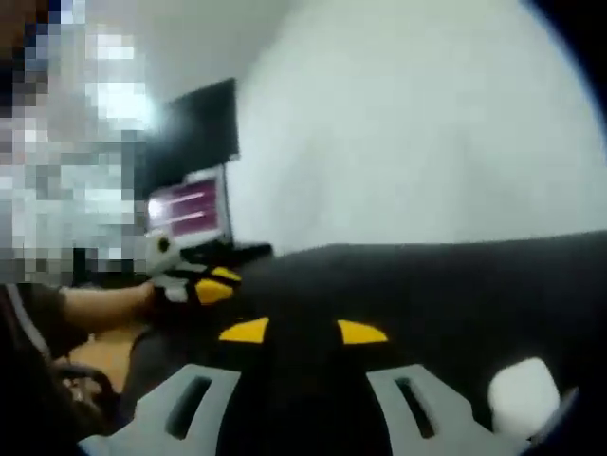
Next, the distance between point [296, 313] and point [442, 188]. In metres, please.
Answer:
0.496 metres.
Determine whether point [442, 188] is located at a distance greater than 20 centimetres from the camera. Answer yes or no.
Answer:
Yes.
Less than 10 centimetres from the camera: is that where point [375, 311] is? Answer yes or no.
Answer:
No.
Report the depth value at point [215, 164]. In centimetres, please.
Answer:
64.7 centimetres.
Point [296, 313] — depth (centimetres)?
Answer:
23.9 centimetres.
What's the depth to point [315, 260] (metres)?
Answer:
0.571 metres.
